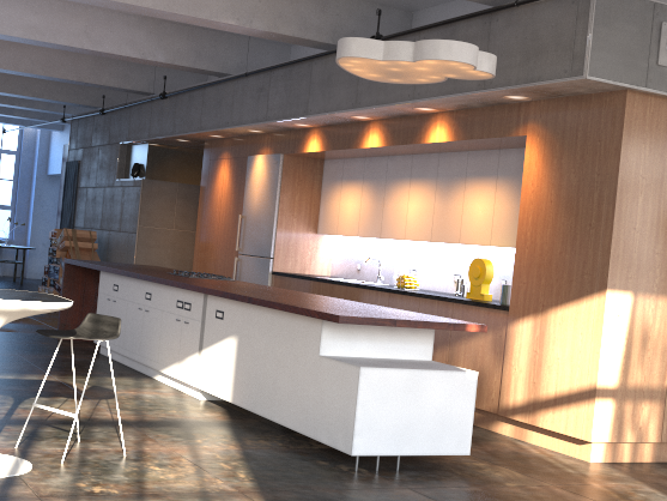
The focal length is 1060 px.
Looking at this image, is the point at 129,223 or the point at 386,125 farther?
the point at 129,223

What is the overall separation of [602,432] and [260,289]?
311cm

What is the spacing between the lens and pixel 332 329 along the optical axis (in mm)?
7051

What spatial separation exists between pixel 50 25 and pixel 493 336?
6.75m

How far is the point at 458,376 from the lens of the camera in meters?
6.90

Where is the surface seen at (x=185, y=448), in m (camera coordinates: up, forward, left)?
(-1.27, 6.76, 0.95)

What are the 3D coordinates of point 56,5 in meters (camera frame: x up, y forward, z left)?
(2.88, 12.41, 3.26)

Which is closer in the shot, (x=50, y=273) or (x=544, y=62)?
(x=544, y=62)

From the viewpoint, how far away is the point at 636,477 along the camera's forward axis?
291 inches

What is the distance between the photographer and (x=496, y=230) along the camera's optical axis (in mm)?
9800

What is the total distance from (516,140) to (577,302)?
177 cm

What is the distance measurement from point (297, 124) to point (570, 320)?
15.5ft

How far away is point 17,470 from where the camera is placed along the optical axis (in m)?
5.67

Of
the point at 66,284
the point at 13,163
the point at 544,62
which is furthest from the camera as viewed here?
the point at 13,163

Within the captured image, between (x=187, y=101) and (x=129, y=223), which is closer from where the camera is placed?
(x=187, y=101)

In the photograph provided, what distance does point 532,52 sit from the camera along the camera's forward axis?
26.0ft

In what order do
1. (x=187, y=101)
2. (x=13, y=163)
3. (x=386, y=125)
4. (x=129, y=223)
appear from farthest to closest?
(x=13, y=163) → (x=129, y=223) → (x=187, y=101) → (x=386, y=125)

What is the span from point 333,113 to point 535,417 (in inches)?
151

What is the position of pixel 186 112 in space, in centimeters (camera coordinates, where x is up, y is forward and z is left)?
(185, 1417, 198)

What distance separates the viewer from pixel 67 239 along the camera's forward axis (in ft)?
53.3

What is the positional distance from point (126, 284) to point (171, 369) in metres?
1.63

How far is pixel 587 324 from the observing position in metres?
7.86

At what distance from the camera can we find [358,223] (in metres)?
12.0
